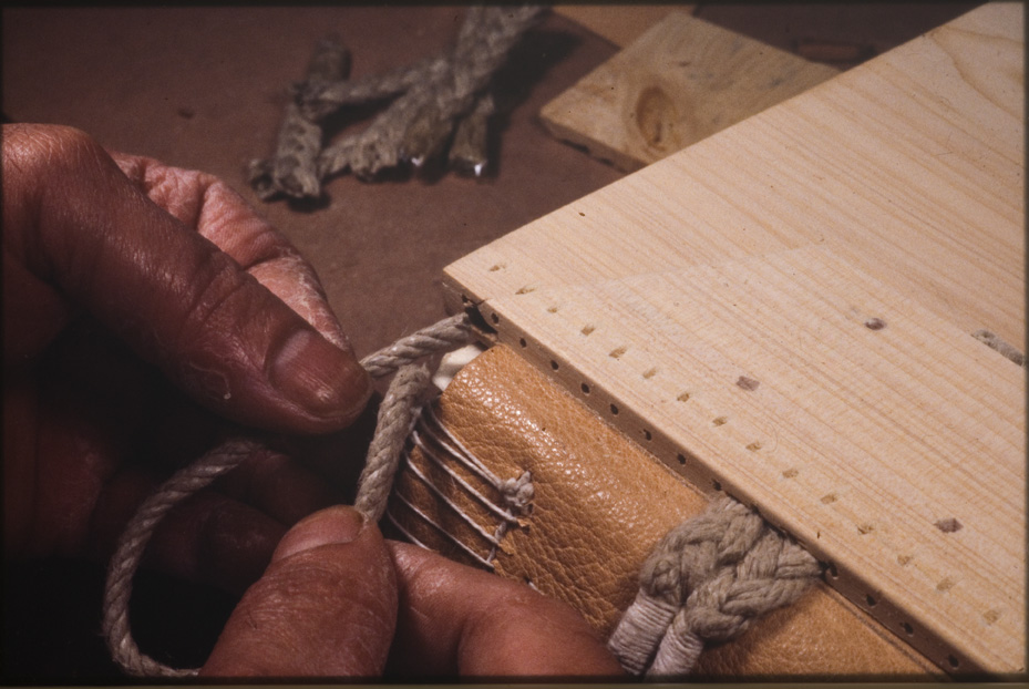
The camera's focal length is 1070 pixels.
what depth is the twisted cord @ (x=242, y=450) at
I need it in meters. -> About 0.238 m.
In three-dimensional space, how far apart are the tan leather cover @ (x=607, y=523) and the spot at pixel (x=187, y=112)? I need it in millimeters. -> About 286 mm.
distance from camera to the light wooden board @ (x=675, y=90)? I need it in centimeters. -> About 43.5 cm.
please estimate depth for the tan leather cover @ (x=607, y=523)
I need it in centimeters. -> About 22.1 cm.
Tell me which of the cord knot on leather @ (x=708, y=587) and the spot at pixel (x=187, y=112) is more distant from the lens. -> The spot at pixel (x=187, y=112).
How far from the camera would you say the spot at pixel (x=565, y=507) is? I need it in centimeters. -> About 22.6 cm.
